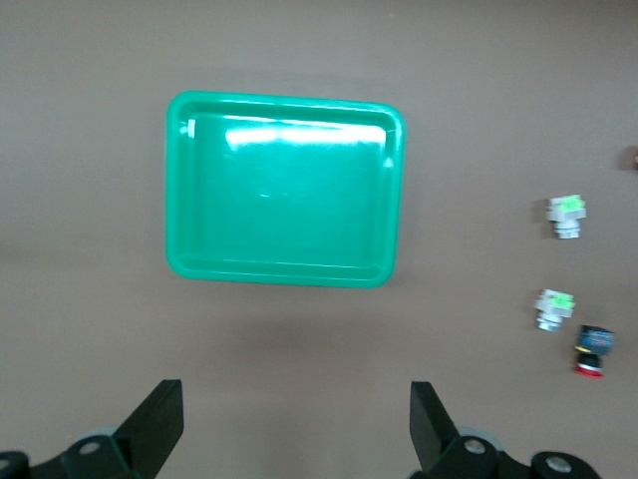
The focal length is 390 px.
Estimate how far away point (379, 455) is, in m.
0.653
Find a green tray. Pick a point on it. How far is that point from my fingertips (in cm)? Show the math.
Where the fingertips would meet: pixel (297, 390), depth ≈ 16.4 cm
Green tray: pixel (284, 184), depth ≈ 57.6 cm
Forward = object depth − fingertip depth = 57.6 − 16.4 = 41.2 cm
Right of the fingertips ≈ -4.5 cm
Down from the fingertips ≈ -15.1 cm
Distance = √(forward² + right² + down²) = √(41.2² + (-4.5)² + (-15.1)²) = 44.1 cm
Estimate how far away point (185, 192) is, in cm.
56.1
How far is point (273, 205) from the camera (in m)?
0.580
